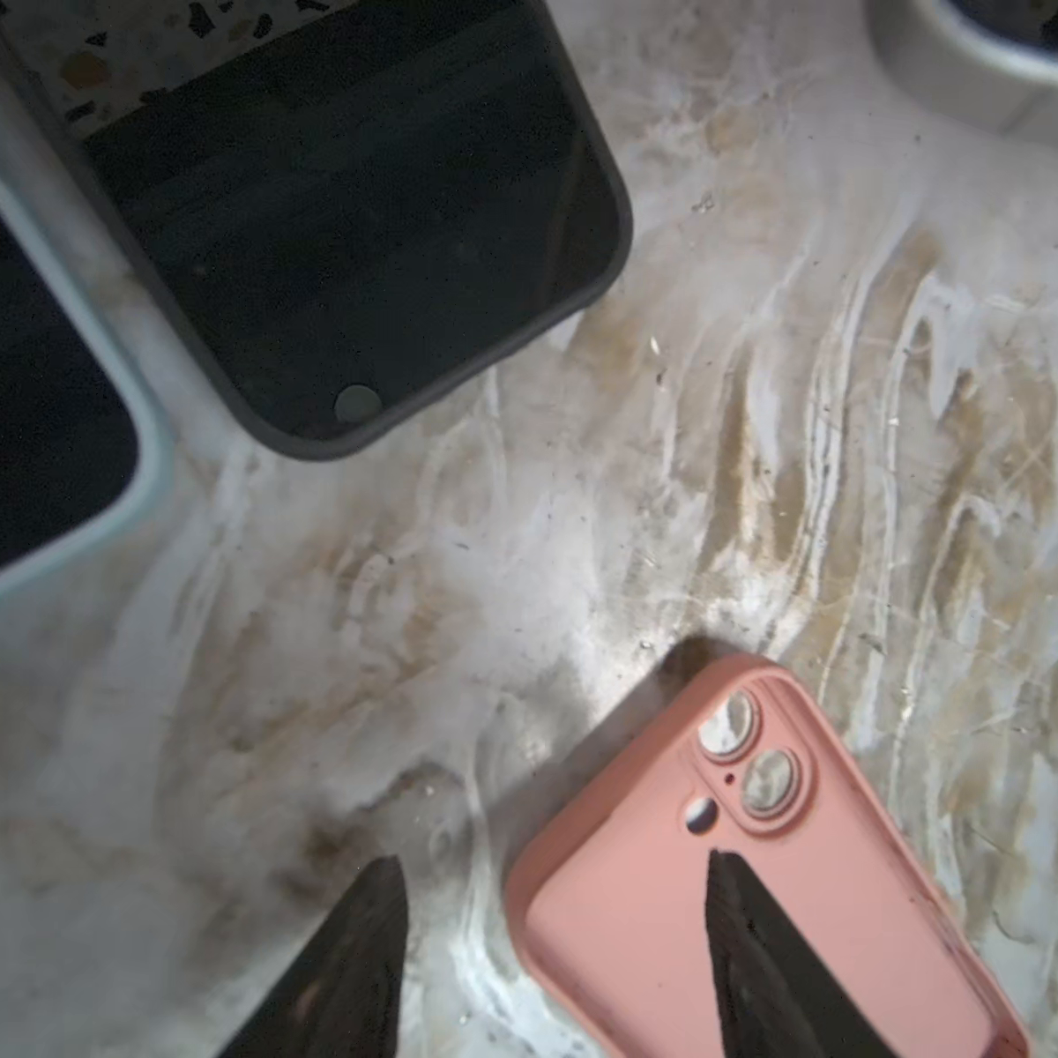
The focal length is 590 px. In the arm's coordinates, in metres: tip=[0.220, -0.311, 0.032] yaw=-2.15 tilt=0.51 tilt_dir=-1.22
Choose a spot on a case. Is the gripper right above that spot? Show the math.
Case: at (606, 915)
Where the gripper would land: (515, 826)
Gap right in the picture ≈ 0.018 m
Gap up in the picture ≈ -0.020 m
Picture right, in the arm's axes = (cos(yaw), sin(yaw)) = (cos(-2.15), sin(-2.15)) = (-0.547, -0.837)
Picture up, in the arm's axes = (-sin(yaw), cos(yaw)) = (0.837, -0.547)
Move = gap right × picture right + gap up × picture up = 0.018 × (-0.547, -0.837) + (-0.020) × (0.837, -0.547) = (-0.027, -0.004) m
Target = tip + move = (0.220, -0.311) + (-0.027, -0.004) = (0.193, -0.315) m
Length of the move = √((-0.027)² + (-0.004)²) = 0.027 m
Lined up (within 0.02 m)? 0.027 ≥ 0.02, so no
